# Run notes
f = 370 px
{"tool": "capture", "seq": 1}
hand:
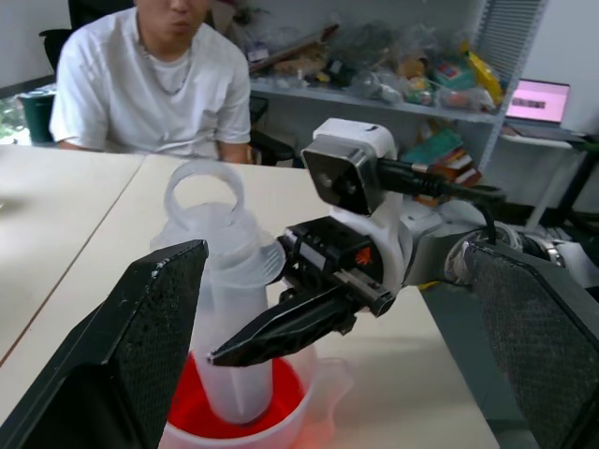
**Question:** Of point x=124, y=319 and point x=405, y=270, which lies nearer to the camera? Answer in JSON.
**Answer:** {"result": "point x=124, y=319"}

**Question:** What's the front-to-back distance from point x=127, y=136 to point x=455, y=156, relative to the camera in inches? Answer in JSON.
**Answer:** {"result_in": 26}

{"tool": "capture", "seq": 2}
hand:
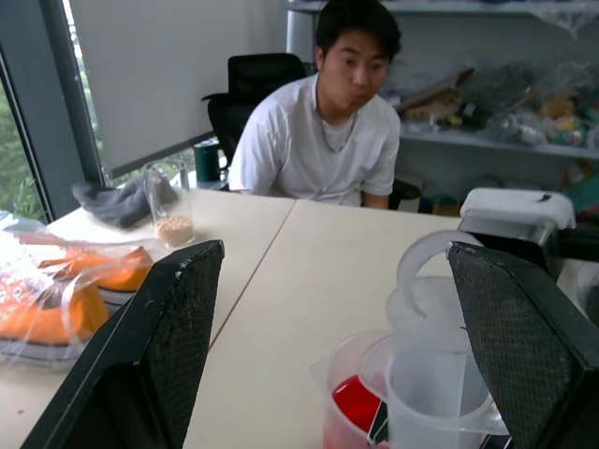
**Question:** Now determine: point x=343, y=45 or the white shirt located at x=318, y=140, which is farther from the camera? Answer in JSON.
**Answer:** {"result": "white shirt located at x=318, y=140"}

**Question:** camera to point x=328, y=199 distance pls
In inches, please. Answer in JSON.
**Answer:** {"result_in": 40}

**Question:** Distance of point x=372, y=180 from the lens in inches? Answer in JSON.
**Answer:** {"result_in": 39}

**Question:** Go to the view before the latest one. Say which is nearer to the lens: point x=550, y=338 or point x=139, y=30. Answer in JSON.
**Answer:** {"result": "point x=550, y=338"}

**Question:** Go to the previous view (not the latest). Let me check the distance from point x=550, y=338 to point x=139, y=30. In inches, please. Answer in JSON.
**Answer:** {"result_in": 38}

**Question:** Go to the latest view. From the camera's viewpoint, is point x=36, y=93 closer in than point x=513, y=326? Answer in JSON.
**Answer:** {"result": false}

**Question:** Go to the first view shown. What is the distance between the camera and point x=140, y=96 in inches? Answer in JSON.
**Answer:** {"result_in": 33}

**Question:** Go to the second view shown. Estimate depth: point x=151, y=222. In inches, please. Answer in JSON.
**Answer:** {"result_in": 25}

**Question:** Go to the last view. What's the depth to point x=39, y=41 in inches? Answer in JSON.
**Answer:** {"result_in": 34}

